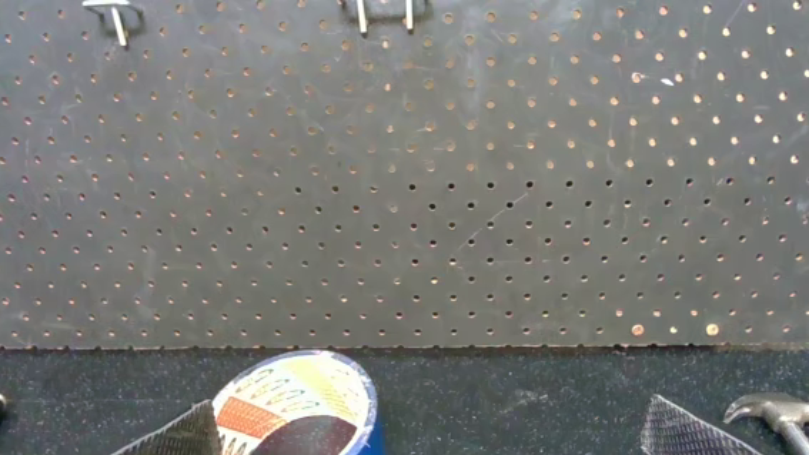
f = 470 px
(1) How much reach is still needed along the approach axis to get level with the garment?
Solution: I don't see the garment anywhere in the frame.
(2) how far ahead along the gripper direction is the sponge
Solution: I can't find the sponge in this picture.
